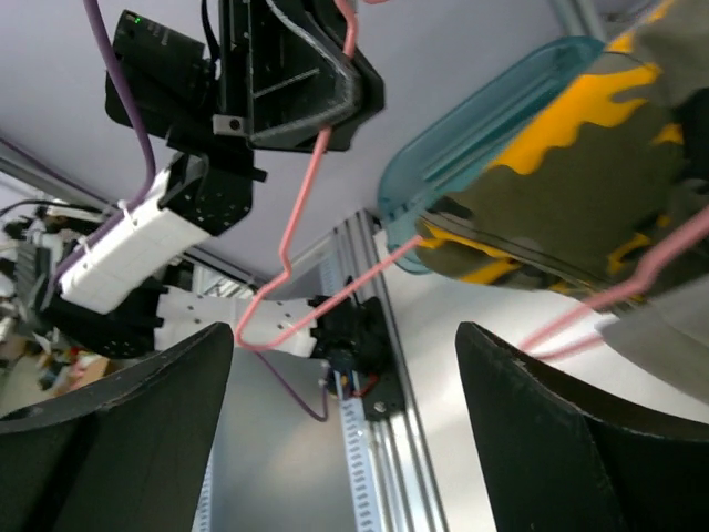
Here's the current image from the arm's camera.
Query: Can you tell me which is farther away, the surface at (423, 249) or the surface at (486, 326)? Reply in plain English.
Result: My answer is the surface at (486, 326).
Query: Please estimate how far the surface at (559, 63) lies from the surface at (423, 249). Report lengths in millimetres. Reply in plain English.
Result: Around 498 mm.
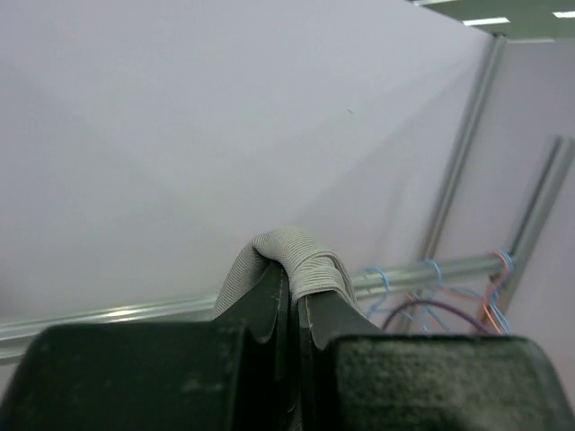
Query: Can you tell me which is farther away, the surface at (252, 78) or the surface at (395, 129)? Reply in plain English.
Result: My answer is the surface at (395, 129).
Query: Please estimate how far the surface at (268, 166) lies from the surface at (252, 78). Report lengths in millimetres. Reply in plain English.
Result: Around 161 mm.
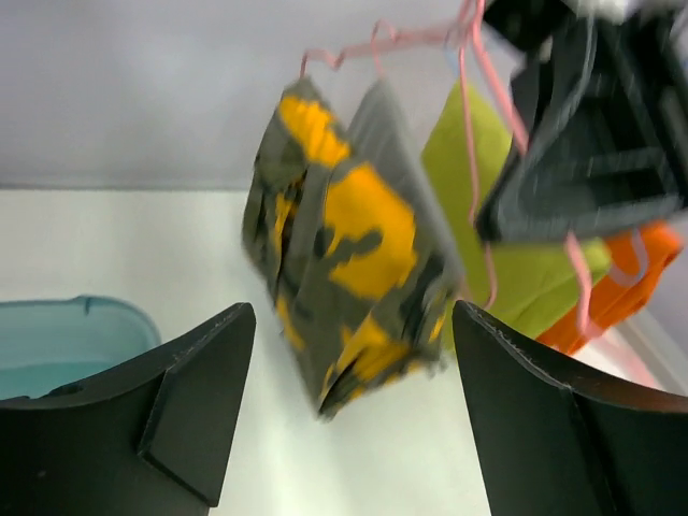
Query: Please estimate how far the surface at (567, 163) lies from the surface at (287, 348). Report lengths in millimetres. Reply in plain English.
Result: Around 464 mm.
